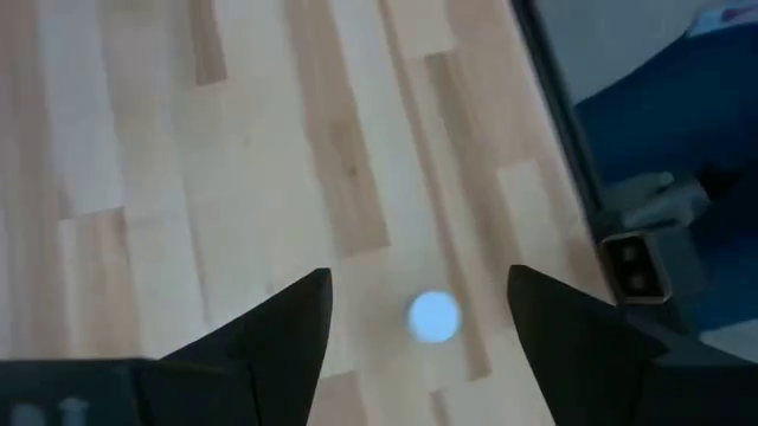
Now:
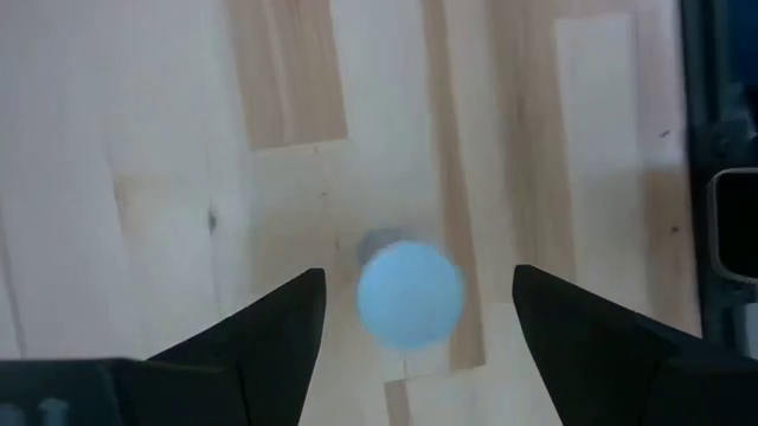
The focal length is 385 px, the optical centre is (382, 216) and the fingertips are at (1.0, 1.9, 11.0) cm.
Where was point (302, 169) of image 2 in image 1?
[368, 265]
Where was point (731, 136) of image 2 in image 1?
[612, 217]
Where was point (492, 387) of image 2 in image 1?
[497, 392]
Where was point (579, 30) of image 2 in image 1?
[510, 172]
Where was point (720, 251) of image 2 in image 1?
[619, 285]
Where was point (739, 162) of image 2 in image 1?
[616, 232]
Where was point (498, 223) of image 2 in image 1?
[482, 282]
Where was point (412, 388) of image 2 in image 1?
[447, 396]
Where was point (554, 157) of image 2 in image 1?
[510, 242]
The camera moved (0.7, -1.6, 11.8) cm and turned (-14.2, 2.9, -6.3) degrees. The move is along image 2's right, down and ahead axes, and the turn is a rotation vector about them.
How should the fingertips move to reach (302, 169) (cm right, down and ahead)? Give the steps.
Match in image 1: (368, 265)
Lens distortion: small
Corrected for the turn = (368, 265) rotated by (14.2, -2.9, 6.3) degrees = (348, 166)
Parallax in x = 348 − 302 = 46 px
Pixels from centre = 348 − 382 = -34 px
Depth = (focal length × move right − pixels from centre × move ahead) ÷ parallax = (385 × 0.7 − (-34) × 11.8) ÷ 46 = (269.5 − (-401.2)) ÷ 46 = 670.7 ÷ 46 = 14.6 cm
Right of the camera = (x − centre x) × depth ÷ focal length = (302 − 382) × 14.6 ÷ 385 = -3.0 cm
Down from the camera = (y − centre y) × depth ÷ focal length = (169 − 216) × 14.6 ÷ 385 = -1.8 cm
From the fingertips = (right, down, depth) − fingertips = (-3.0, -1.8, 14.6) − (1.0, 1.9, 11.0) = (-4.0, -3.7, 3.6) cm
Would the fingertips close on that exact spot? no
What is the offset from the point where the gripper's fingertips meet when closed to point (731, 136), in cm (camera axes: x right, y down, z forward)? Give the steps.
Match in image 1: (612, 217)
Lens distortion: small
Corrected for the turn = (612, 217) rotated by (14.2, -2.9, 6.3) degrees = (595, 146)
Parallax in x = 595 − 731 = -136 px
Pixels from centre = 595 − 382 = 213 px
Depth = (focal length × move right − pixels from centre × move ahead) ÷ parallax = (385 × 0.7 − 213 × 11.8) ÷ (-136) = (269.5 − 2513.4) ÷ (-136) = -2243.9 ÷ (-136) = 16.5 cm
Right of the camera ≈ 15.2 cm
Down from the camera ≈ -3.5 cm
From the fingertips = (right, down, depth) − fingertips = (15.2, -3.5, 16.5) − (1.0, 1.9, 11.0) = (14.2, -5.4, 5.5) cm
Would the fingertips close on that exact spot? no
